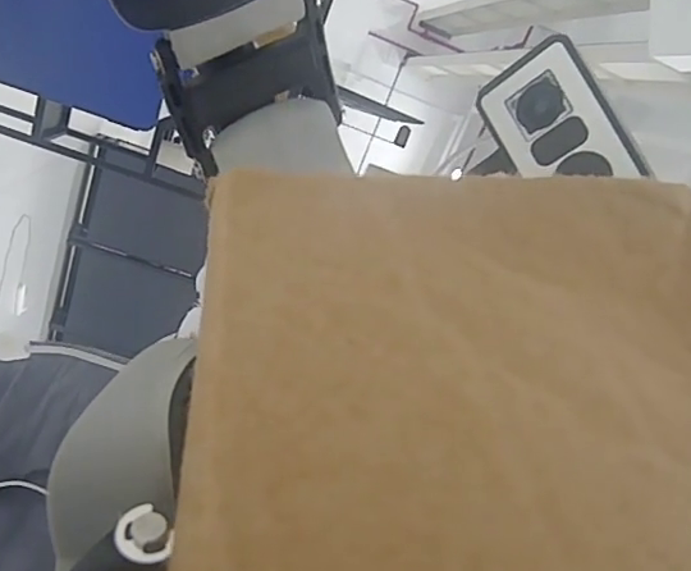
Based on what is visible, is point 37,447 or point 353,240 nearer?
point 353,240

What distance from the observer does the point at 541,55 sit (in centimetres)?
22.9

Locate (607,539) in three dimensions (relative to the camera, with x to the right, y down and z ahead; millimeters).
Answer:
(28, 27, 66)

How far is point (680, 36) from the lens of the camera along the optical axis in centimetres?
593.5

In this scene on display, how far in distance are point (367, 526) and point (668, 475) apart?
1.45 inches

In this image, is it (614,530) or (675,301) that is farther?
(675,301)

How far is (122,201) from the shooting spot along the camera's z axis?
4385mm

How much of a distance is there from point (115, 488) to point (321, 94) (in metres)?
0.140

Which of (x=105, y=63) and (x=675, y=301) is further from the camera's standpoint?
(x=105, y=63)

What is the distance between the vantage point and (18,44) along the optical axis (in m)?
0.633

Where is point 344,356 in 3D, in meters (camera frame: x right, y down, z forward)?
(0.000, 0.009, 0.079)

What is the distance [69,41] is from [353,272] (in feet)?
2.206

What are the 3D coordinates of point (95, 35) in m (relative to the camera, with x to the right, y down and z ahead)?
(-0.258, -0.261, 0.649)

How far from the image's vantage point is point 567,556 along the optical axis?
0.209ft

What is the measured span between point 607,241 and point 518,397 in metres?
0.039

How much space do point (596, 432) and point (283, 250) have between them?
48 millimetres

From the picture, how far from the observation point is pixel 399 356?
8.1 centimetres

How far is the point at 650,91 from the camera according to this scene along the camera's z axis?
7.159 m

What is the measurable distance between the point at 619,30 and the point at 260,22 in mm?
7864

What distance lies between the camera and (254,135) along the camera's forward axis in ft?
0.621

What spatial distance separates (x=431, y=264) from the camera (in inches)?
3.79

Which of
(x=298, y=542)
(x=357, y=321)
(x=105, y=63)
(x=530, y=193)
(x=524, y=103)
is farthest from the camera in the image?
(x=105, y=63)

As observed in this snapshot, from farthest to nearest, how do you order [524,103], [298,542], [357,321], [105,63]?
[105,63], [524,103], [357,321], [298,542]
